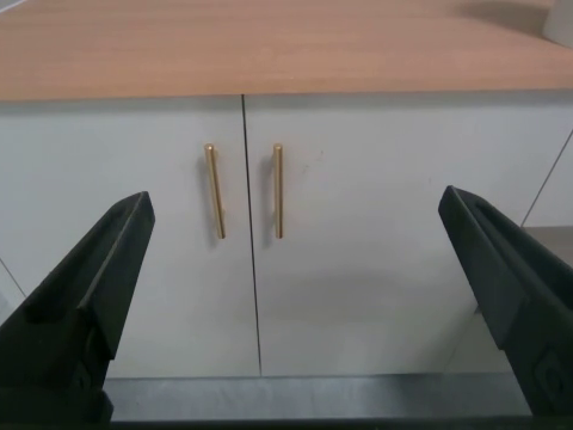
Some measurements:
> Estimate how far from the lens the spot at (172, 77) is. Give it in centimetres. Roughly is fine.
approx. 40 cm
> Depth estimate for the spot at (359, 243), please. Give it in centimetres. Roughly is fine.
approx. 59 cm
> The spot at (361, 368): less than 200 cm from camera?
yes
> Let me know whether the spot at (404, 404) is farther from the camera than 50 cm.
yes
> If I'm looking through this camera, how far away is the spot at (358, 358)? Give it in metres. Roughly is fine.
approx. 0.85 m
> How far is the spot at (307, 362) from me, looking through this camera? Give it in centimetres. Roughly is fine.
approx. 85 cm
